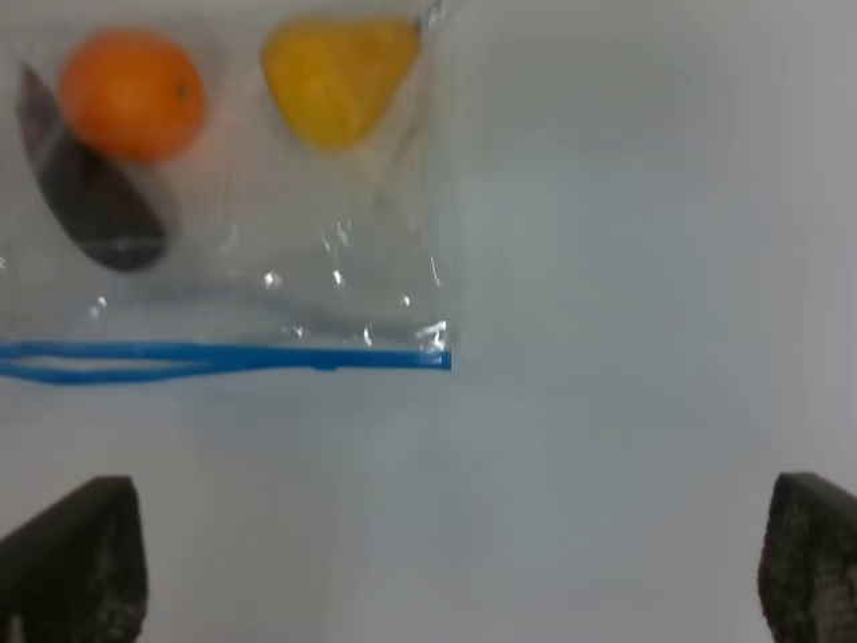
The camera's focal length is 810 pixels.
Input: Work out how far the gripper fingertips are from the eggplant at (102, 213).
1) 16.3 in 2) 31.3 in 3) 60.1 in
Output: 1
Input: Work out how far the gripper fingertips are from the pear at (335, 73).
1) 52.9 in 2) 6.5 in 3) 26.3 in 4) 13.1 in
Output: 4
